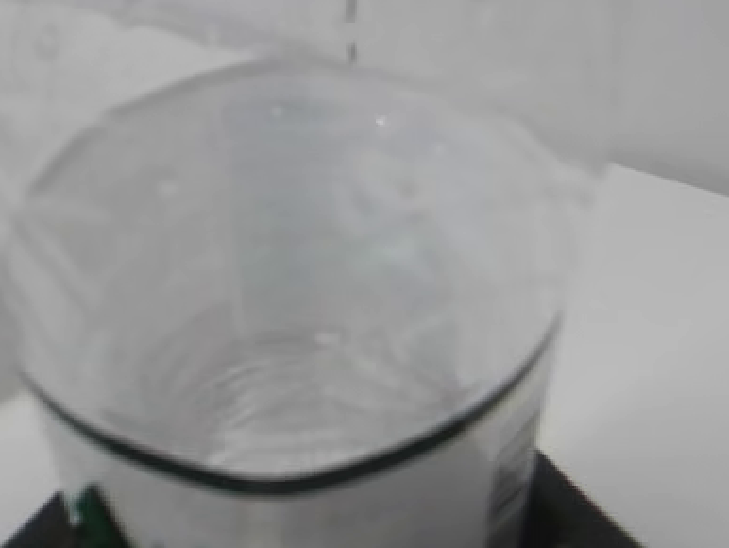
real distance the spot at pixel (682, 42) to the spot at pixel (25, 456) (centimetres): 26.3
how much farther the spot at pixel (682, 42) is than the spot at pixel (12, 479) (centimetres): 11.2
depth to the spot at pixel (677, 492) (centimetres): 21.7
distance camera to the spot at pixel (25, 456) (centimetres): 23.9
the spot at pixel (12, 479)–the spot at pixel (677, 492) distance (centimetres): 16.2
